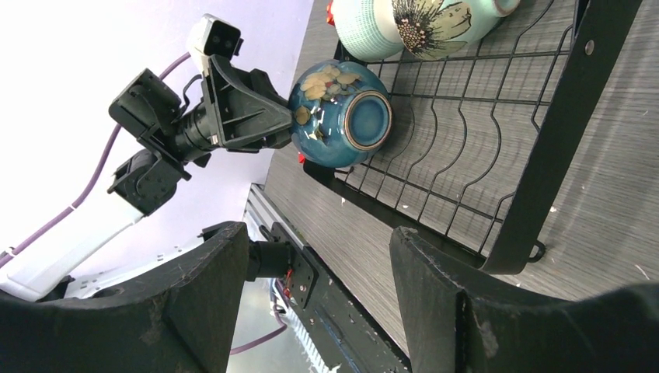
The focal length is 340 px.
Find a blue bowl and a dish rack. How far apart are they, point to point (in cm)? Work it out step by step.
Blue bowl: pixel (339, 105), depth ≈ 33.1 cm
Dish rack: pixel (461, 179), depth ≈ 31.9 cm
Difference across the image ≈ 13.6 cm
Depth difference = 33.1 - 31.9 = 1.2 cm
Distance = sqrt(difference across the image^2 + depth difference^2) = sqrt(13.6^2 + 1.2^2) = 13.7 cm
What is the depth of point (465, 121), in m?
0.32
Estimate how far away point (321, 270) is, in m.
0.51
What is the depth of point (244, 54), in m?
0.73
